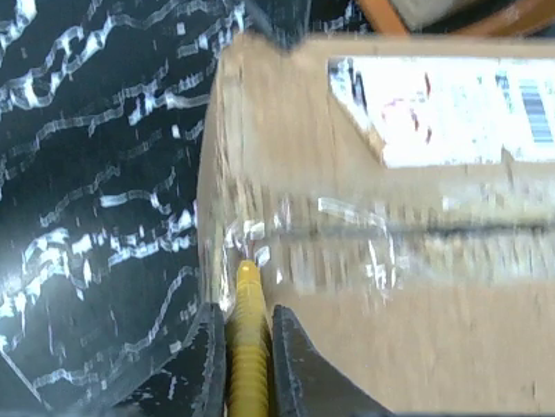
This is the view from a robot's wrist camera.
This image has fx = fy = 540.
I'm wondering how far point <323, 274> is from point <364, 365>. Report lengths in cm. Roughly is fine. 4 centimetres
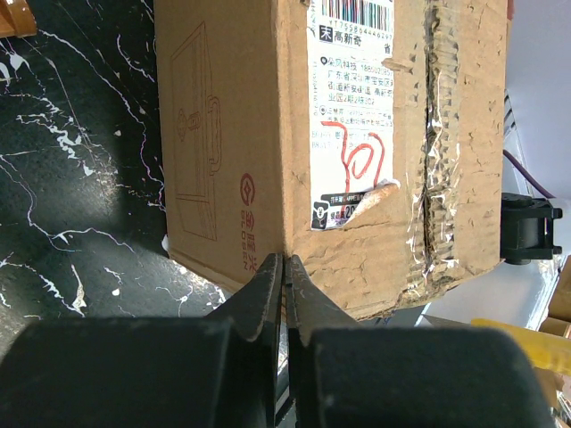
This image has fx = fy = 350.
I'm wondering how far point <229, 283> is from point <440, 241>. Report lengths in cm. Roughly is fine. 12 centimetres
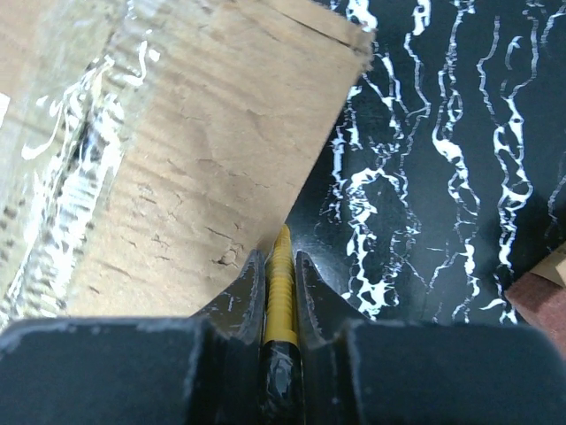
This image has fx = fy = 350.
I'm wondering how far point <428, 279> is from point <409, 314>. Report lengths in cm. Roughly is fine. 4 centimetres
